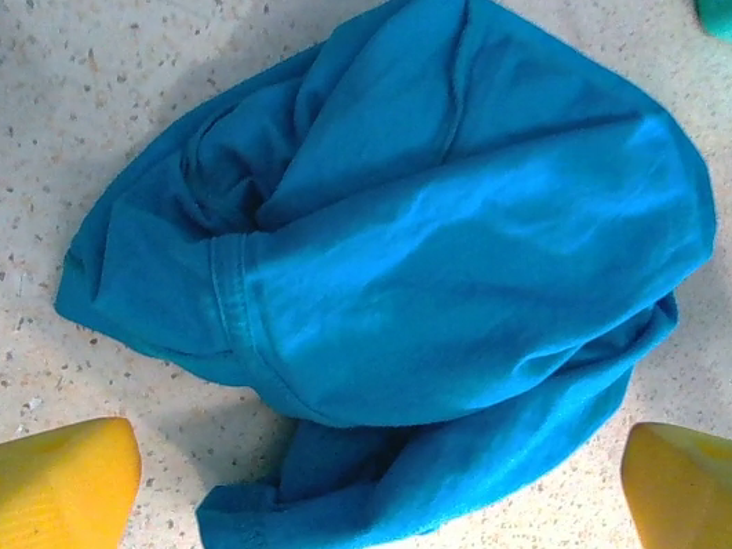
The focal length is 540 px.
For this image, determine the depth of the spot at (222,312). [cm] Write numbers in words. Seventeen centimetres.
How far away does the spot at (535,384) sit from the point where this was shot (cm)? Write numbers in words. Twenty-one centimetres.
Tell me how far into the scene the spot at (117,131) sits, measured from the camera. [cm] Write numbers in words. Twenty-one centimetres.
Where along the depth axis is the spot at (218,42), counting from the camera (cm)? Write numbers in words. Twenty-three centimetres.
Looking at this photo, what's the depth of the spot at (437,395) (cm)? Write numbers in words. Twenty centimetres.
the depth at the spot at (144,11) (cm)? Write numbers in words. Twenty-two centimetres.
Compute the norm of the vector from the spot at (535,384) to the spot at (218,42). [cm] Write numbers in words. Twenty centimetres.
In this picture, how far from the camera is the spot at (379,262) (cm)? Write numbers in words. Nineteen centimetres.
